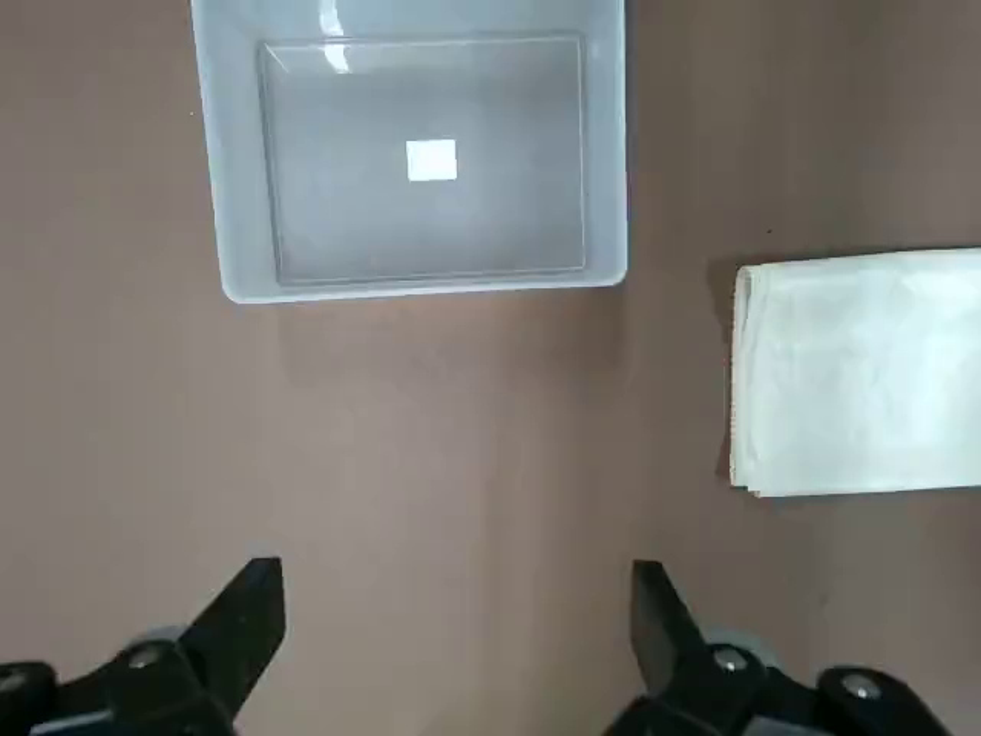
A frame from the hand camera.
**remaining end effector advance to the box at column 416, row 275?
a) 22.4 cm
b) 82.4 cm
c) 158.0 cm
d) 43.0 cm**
d)

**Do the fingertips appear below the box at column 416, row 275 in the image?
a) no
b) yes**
b)

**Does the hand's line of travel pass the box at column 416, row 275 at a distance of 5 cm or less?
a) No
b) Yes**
a)

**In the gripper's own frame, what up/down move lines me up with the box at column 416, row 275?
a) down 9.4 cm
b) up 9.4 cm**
b)

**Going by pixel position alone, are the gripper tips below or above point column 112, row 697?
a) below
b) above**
b)

